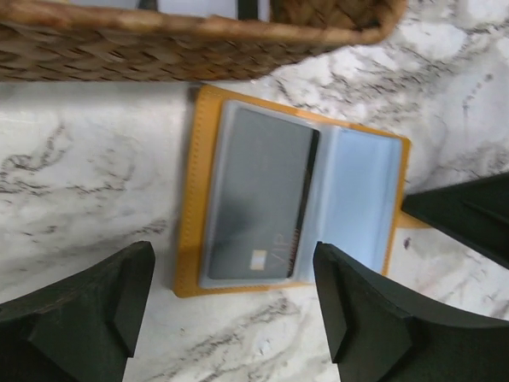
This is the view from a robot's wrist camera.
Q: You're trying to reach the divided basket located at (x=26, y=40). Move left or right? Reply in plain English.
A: For alignment with the divided basket located at (x=26, y=40), the direction of travel is left.
